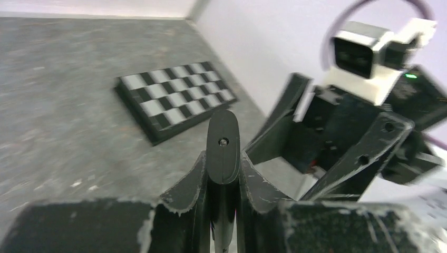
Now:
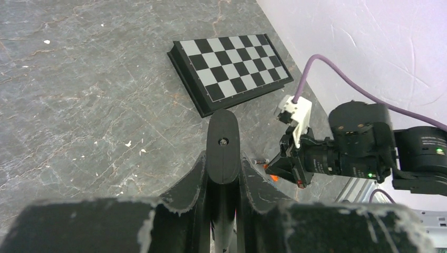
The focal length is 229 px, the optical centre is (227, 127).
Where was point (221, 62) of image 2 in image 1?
[168, 91]
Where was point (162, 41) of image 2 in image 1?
[106, 78]
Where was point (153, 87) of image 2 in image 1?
[99, 123]
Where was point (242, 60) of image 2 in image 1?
[188, 88]
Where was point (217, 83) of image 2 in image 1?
[164, 111]
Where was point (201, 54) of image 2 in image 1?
[147, 86]
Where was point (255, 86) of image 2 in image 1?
[202, 110]
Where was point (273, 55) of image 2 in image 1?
[218, 79]
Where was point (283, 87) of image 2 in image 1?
[230, 107]
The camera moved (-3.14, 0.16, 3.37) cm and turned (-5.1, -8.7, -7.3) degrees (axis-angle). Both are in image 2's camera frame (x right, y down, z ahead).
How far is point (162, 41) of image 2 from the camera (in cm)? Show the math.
In image 1: (106, 78)
Lens distortion: small
With the camera's turn undone = (106, 78) rotated by (5.1, 8.7, 7.3) degrees = (153, 48)
Parallax in x = 153 - 162 = -9 px, too small to triangulate
Estimated depth: about 47.8 cm
